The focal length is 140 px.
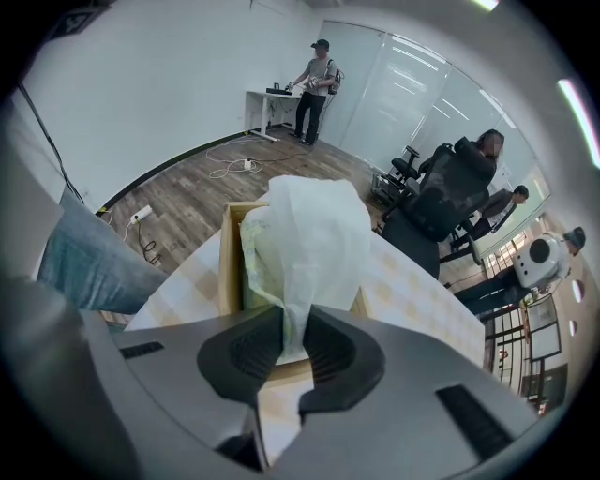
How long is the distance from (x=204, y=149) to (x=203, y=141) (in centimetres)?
12.8

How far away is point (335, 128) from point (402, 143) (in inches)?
52.23

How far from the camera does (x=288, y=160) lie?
74.79 inches

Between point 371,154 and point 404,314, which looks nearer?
point 404,314

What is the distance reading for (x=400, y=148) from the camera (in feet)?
6.566

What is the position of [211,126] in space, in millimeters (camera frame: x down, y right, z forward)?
(-1586, -1236, 1545)

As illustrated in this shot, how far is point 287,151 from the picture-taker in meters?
2.072

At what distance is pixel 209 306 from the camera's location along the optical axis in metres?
0.153

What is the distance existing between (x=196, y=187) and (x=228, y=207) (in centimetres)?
157.8

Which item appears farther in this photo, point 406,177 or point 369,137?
point 369,137

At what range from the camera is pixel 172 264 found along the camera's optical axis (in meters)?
0.819

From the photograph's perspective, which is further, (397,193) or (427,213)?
(397,193)

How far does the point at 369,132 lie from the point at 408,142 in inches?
28.45

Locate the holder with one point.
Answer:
(229, 266)

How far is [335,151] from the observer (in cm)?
253.4

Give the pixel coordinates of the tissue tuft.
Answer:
[308,231]

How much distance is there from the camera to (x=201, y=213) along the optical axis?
110.7 cm

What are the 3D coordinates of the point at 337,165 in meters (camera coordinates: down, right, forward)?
(-1.176, 0.661, 2.167)

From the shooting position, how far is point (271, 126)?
2519mm
